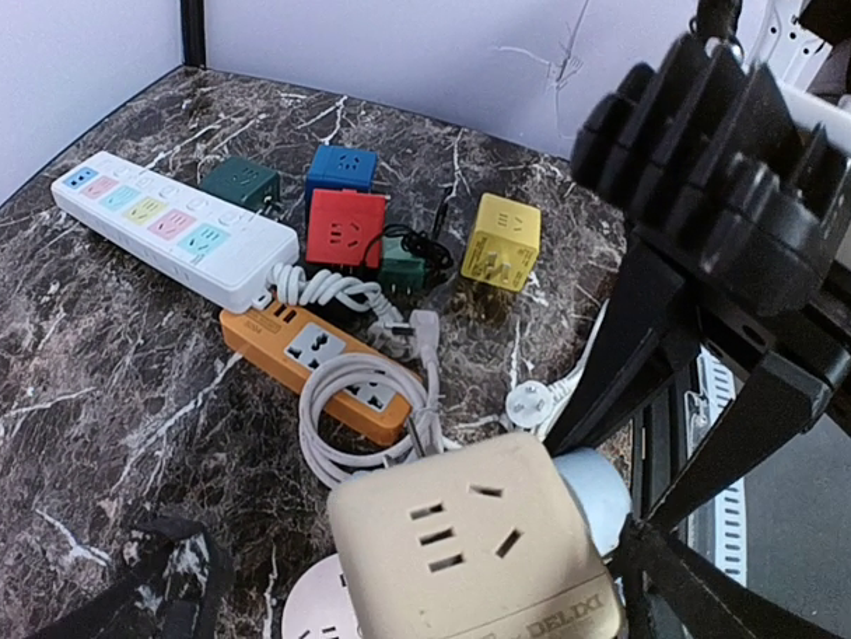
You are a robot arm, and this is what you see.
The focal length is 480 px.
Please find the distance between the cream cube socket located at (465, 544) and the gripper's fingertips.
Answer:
9 mm
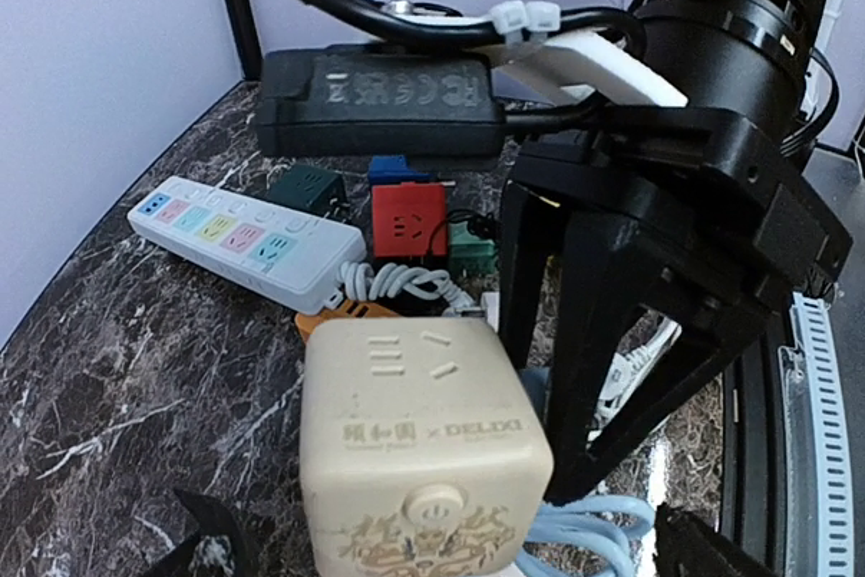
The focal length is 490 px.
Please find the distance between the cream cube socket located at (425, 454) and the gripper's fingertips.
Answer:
22 mm
